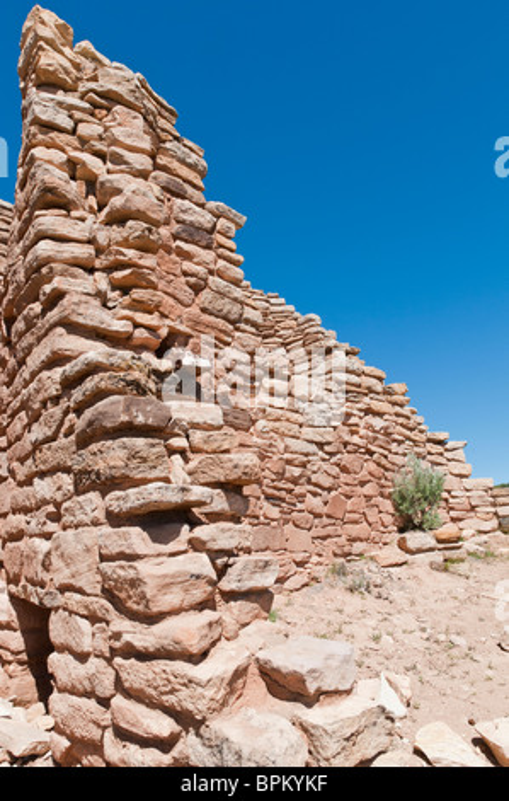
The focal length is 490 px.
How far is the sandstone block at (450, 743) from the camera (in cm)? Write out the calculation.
Opposite edges: (430, 723), (485, 766)
Real size ≈ 29.7 cm
Apparent size = √((485 − 430)² + (766 − 723)²) = 70 px
Distance = focal length × real size / apparent size = 490 × 29.7 / 70 = 207.9 cm
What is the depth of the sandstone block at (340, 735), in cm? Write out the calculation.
Opposite edges: (298, 726), (395, 726)
Real size ≈ 37.3 cm
Apparent size = 395 − 298 = 97 px
Distance = focal length × real size / apparent size = 490 × 37.3 / 97 = 188.4 cm
